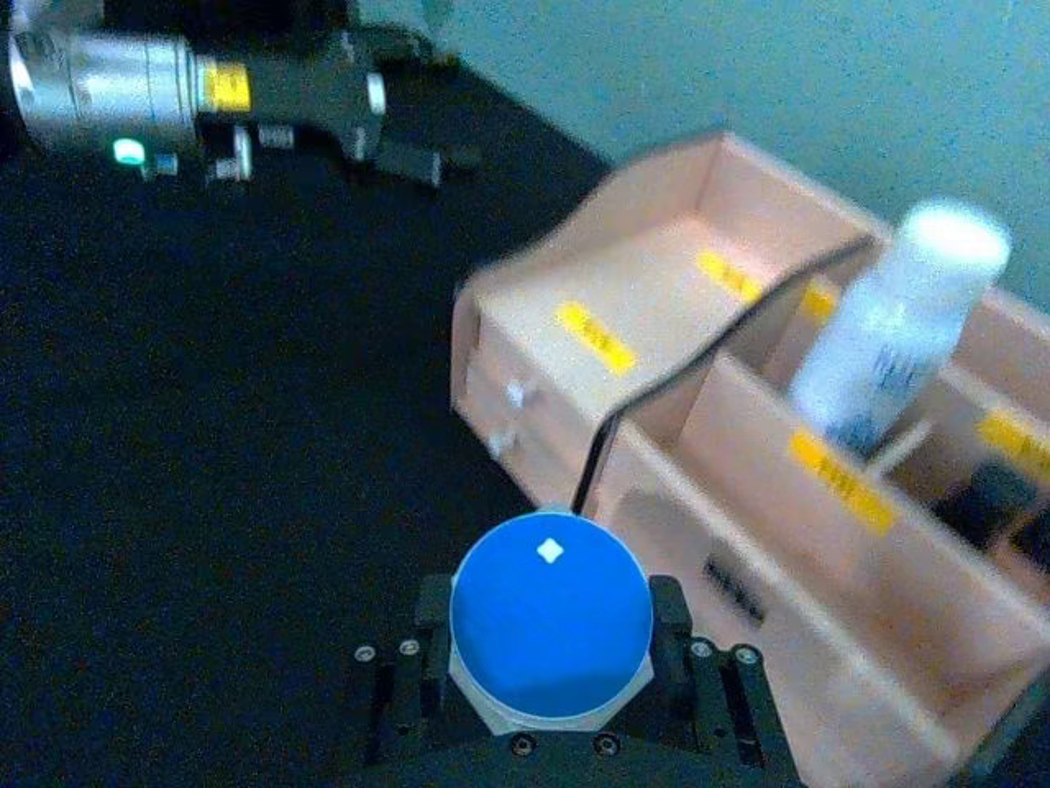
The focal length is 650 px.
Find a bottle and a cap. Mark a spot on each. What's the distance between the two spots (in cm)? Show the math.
Bottle: at (894, 329), depth ≈ 23.2 cm
Cap: at (949, 250), depth ≈ 21.3 cm
Difference in the image plane ≈ 2.5 cm
Depth difference = 23.2 - 21.3 = 1.9 cm
Distance = √(difference in the image plane² + depth difference²) = √(2.5² + 1.9²) = 3.1 cm
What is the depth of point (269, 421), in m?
0.370
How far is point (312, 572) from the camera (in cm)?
31.3
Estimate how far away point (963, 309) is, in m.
0.224
